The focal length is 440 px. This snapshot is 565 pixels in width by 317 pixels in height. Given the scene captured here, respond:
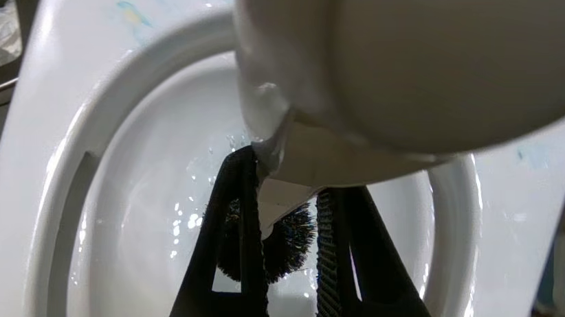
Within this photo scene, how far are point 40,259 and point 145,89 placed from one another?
15.1cm

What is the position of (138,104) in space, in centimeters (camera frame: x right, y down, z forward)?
(-11.8, -4.4, 35.4)

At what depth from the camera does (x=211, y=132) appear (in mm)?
426

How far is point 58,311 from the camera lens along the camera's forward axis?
0.977 feet

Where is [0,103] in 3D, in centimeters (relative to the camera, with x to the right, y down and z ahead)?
(-29.7, -5.8, 44.1)

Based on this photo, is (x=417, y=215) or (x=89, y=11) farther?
(x=417, y=215)

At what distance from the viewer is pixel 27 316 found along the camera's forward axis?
10.30 inches

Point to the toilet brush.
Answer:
(419, 40)

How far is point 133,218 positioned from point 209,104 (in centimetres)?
12.5

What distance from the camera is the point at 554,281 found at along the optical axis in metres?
0.60

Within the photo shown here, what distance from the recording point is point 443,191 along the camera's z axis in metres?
0.35

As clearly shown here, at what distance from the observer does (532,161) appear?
31.5 cm

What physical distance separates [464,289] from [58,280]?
28.4 cm

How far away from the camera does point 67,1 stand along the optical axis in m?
0.30

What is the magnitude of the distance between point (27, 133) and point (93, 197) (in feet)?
0.24

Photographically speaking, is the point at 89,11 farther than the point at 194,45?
No

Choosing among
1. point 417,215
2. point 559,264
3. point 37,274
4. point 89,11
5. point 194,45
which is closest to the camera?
point 37,274

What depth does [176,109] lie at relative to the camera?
0.39 meters
